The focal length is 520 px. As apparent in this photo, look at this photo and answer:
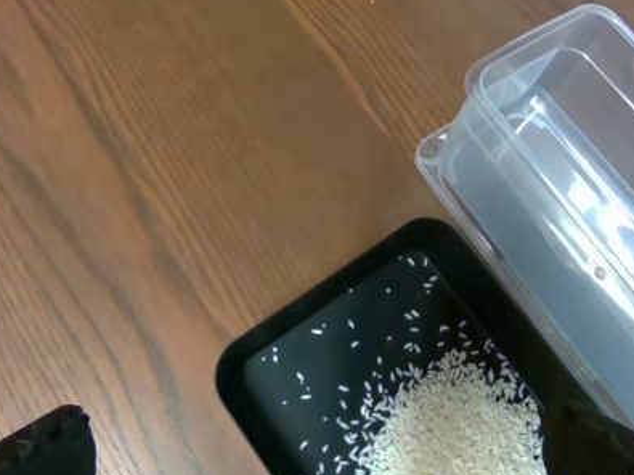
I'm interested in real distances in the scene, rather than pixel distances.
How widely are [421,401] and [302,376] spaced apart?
81 millimetres

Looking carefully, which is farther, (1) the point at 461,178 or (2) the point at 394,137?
(2) the point at 394,137

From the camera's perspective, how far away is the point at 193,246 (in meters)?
0.365

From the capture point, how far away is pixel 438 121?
0.431 metres

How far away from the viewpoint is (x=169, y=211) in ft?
1.221

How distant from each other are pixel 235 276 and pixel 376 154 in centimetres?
14.7

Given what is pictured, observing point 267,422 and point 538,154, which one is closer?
point 267,422

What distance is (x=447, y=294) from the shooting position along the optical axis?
37.5cm

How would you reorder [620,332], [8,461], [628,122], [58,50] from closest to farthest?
[8,461] → [620,332] → [628,122] → [58,50]

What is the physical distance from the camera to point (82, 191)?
36.9cm

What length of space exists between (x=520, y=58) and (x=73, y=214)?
32.3cm

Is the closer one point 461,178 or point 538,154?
point 461,178

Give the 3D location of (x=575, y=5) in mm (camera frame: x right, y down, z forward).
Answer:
(248, -223, 501)

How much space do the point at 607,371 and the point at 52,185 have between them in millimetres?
406

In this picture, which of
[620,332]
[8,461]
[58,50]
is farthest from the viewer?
[58,50]

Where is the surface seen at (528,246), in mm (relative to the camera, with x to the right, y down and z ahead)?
(146, 6, 358)

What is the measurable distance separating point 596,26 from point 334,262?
0.242 metres

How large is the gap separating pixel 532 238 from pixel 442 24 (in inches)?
8.94

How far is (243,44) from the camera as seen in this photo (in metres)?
0.432

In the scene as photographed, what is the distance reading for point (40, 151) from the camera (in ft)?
1.231

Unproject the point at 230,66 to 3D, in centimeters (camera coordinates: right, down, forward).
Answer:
(-7.0, -13.8, 42.2)

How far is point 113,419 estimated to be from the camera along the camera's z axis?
319 mm

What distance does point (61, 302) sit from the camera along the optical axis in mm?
340
